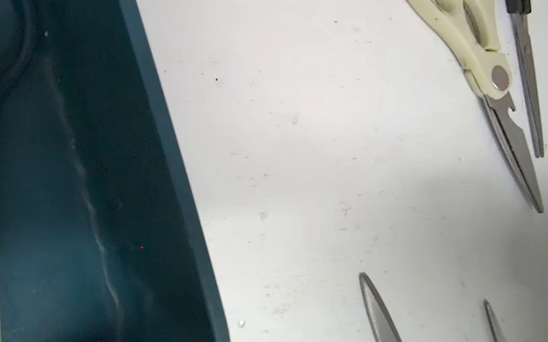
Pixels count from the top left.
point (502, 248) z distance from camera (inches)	13.3
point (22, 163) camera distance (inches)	6.3
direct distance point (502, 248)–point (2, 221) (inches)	11.8
